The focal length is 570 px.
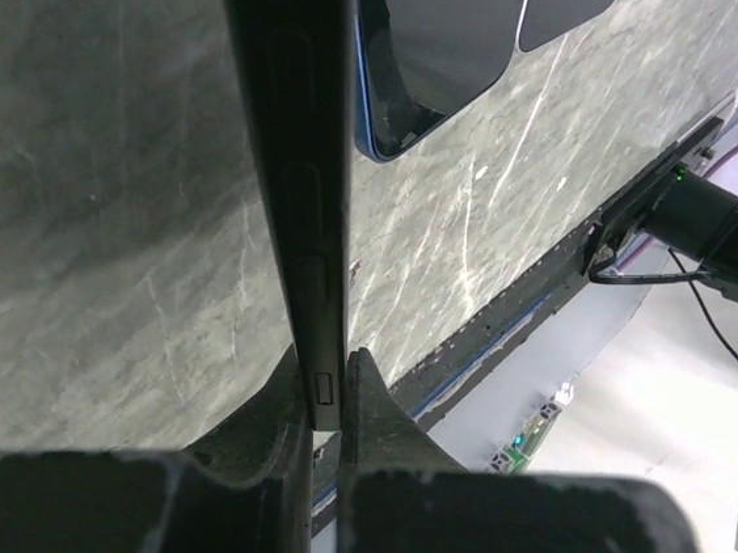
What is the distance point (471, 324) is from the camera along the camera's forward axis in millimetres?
377

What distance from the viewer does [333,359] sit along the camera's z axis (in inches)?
3.67

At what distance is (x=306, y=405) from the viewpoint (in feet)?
0.336

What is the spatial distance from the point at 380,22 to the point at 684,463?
160.0 centimetres

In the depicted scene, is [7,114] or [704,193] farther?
[704,193]

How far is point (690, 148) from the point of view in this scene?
20.15 inches

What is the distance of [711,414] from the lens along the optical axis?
4.098 ft

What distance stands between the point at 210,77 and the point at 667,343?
1.284m

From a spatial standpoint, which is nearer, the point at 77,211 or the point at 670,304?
the point at 77,211

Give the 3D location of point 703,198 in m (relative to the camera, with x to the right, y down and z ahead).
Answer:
(0.276, -0.064, 0.470)

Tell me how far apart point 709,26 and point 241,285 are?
35.8 cm

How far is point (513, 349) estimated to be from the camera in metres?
0.487

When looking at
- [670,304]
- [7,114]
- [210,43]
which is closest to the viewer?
[7,114]

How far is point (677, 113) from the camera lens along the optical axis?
43.5cm

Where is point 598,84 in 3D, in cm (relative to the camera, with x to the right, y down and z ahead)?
(11.8, -9.9, 29.5)

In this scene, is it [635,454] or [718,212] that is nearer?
[718,212]

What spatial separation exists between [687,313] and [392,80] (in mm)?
1133

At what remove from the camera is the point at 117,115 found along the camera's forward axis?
0.121m

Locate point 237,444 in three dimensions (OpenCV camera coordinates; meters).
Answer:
(-0.019, 0.025, 0.082)

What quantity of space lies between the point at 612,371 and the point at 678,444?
247 millimetres

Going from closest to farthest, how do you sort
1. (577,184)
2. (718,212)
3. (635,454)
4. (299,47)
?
(299,47) < (577,184) < (718,212) < (635,454)

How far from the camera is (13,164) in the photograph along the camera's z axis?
4.37 inches

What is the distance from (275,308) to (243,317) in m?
0.015
